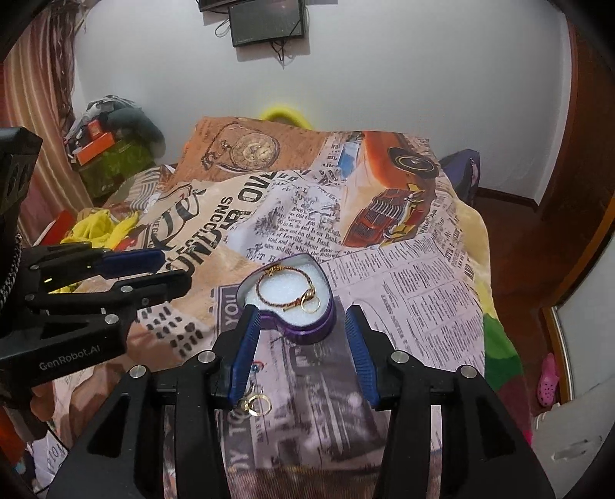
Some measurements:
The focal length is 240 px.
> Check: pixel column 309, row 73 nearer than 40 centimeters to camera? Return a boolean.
False
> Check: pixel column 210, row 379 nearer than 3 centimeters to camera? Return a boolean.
False
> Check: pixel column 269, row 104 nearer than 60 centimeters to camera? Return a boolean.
False
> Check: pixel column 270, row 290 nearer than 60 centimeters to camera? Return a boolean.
True
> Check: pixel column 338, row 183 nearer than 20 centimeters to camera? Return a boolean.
False
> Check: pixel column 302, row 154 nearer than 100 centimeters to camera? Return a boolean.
True
